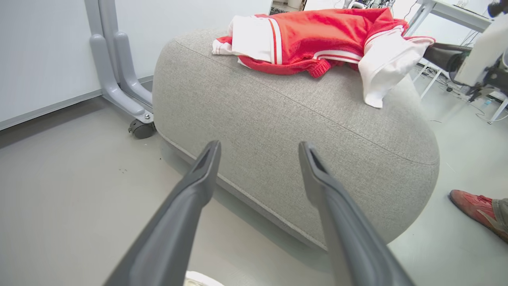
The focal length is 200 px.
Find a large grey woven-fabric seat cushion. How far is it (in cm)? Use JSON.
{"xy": [278, 119], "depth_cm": 29.3}
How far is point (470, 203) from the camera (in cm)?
70.4
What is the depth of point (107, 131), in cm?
56.1
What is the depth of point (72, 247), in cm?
34.4
